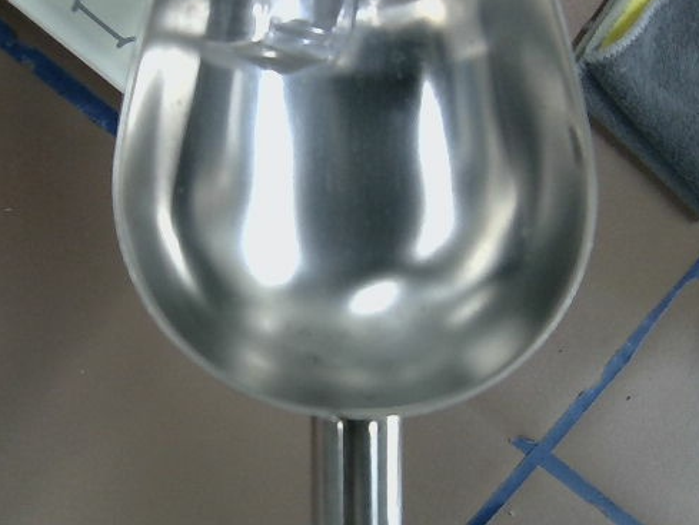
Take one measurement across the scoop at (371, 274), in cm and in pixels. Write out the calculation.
Physical size ~ 10.3 cm
Opposite edges: (132, 274), (581, 274)
Apparent size = 581 - 132 = 449 px
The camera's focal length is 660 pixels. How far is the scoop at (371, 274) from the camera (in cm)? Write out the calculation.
Distance = focal length * physical size / apparent size = 660 * 10.3 / 449 = 15.1 cm
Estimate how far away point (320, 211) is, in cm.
13.9
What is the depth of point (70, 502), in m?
0.335
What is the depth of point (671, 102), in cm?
32.5
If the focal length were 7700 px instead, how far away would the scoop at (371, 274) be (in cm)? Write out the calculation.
Distance = focal length * physical size / apparent size = 7700 * 10.3 / 449 = 176.6 cm
